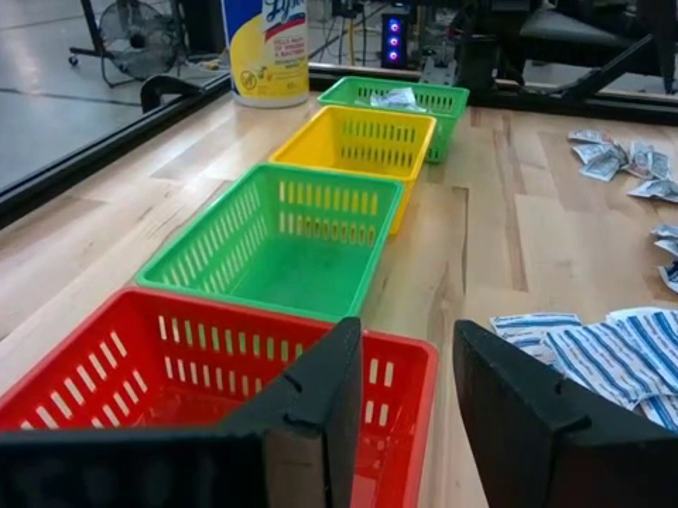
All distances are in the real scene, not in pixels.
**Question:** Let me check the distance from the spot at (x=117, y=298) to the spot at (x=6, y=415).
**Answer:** 2.5 inches

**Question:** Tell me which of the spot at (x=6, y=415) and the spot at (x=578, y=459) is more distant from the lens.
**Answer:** the spot at (x=6, y=415)

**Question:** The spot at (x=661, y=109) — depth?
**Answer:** 25.4 inches

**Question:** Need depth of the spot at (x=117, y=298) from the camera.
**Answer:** 9.1 inches

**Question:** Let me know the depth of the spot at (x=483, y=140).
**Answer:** 22.5 inches

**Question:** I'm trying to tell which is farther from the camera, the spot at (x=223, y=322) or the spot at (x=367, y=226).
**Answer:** the spot at (x=367, y=226)

